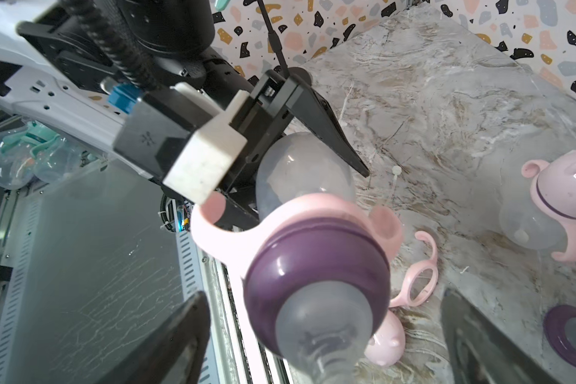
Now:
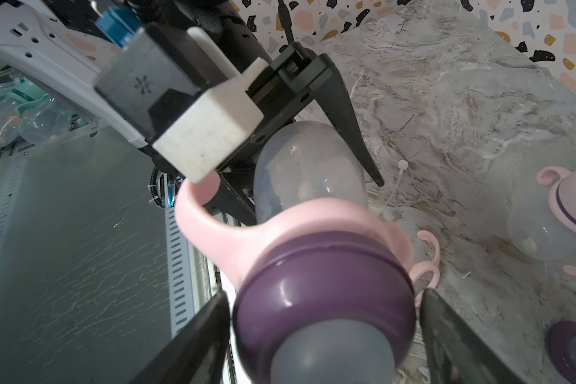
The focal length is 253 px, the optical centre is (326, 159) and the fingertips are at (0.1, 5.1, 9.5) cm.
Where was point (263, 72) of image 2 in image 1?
[245, 102]
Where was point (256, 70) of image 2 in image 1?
[238, 103]
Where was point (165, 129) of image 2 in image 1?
[170, 168]
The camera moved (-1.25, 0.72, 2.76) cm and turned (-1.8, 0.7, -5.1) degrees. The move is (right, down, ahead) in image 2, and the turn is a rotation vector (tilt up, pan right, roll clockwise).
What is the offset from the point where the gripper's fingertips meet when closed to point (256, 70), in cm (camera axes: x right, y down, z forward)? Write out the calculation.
Match in image 1: (238, 103)
Lens distortion: small, but non-square pixels can throw off triangulation
Depth by eye: about 15.3 cm
Right of the camera: about -4.2 cm
Down from the camera: about -5.0 cm
From the fingertips = (right, down, depth) - fingertips = (-4.2, -5.0, 15.3) - (0.1, 5.1, 9.5) = (-4.3, -10.1, 5.8) cm
If I closed now, would that point be between the fingertips? no
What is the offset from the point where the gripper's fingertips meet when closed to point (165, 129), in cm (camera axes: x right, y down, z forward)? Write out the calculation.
Match in image 1: (170, 168)
Lens distortion: small, but non-square pixels can throw off triangulation
Depth by eye: about 8.3 cm
Right of the camera = (x - centre x) * depth / focal length = (165 - 326) * 8.3 / 253 = -5.3 cm
Down from the camera = (y - centre y) * depth / focal length = (129 - 159) * 8.3 / 253 = -1.0 cm
From the fingertips = (right, down, depth) - fingertips = (-5.3, -1.0, 8.3) - (0.1, 5.1, 9.5) = (-5.4, -6.1, -1.2) cm
If I closed now, would that point be between the fingertips? no
